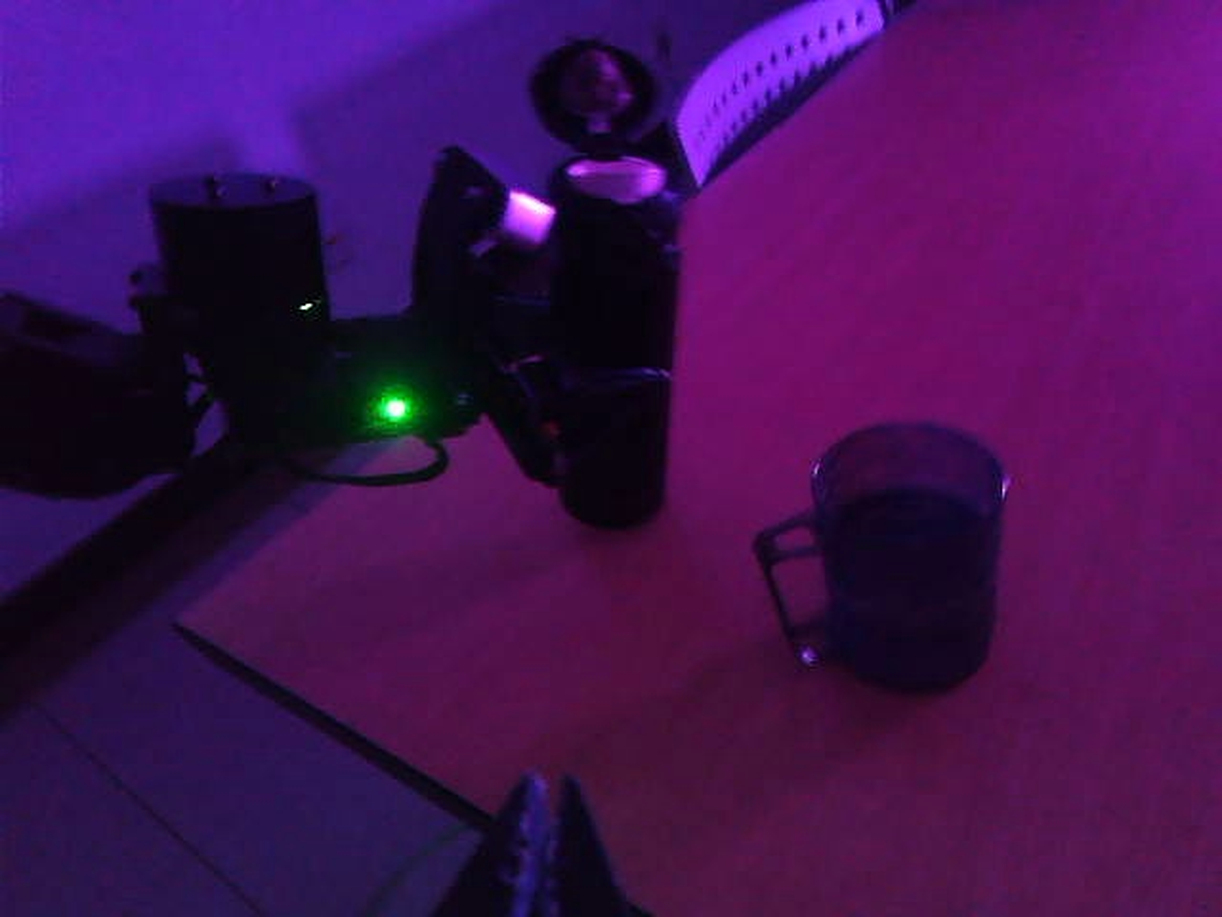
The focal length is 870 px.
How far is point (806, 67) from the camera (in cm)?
114.0
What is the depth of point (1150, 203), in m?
0.687
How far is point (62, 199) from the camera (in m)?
1.619
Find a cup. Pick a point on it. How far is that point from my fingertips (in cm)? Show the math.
Where the fingertips would meet: pixel (540, 794), depth: about 9.6 cm
Cup: pixel (902, 526), depth: about 36.0 cm
Ahead = object depth - fingertip depth = 36.0 - 9.6 = 26.4 cm
Right of the fingertips: about 12.5 cm
Down from the fingertips: about -0.8 cm
Straight-line distance = sqrt(ahead^2 + right^2 + down^2) = sqrt(26.4^2 + 12.5^2 + (-0.8)^2) = 29.2 cm
